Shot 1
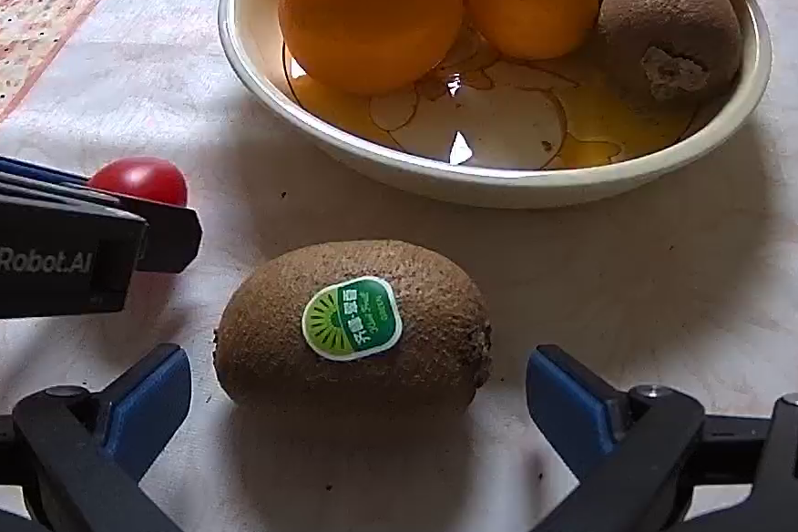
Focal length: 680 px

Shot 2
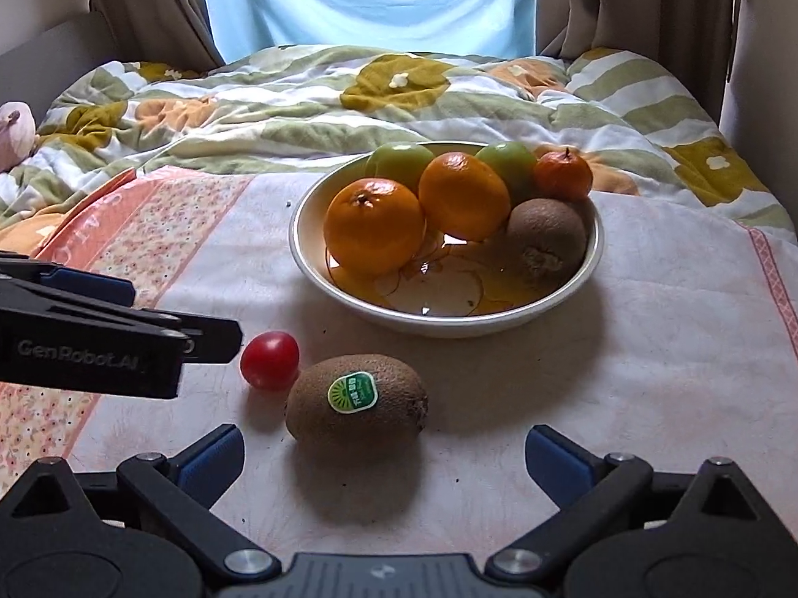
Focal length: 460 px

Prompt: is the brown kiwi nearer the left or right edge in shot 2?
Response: right

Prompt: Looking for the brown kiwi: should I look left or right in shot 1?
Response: left

